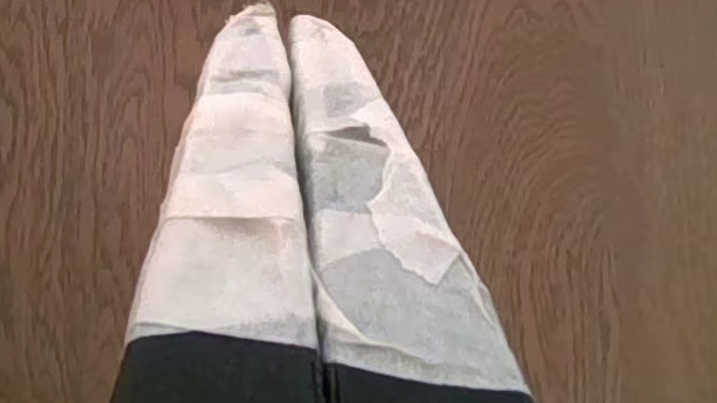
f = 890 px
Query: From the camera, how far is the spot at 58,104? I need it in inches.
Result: 26.3 in
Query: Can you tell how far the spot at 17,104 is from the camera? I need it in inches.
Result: 26.0 in
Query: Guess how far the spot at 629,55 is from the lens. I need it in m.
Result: 0.772 m
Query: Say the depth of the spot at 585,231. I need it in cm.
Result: 74.2 cm
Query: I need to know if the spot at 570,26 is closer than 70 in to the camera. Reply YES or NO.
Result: YES
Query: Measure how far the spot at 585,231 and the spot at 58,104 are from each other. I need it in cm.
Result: 42.5 cm
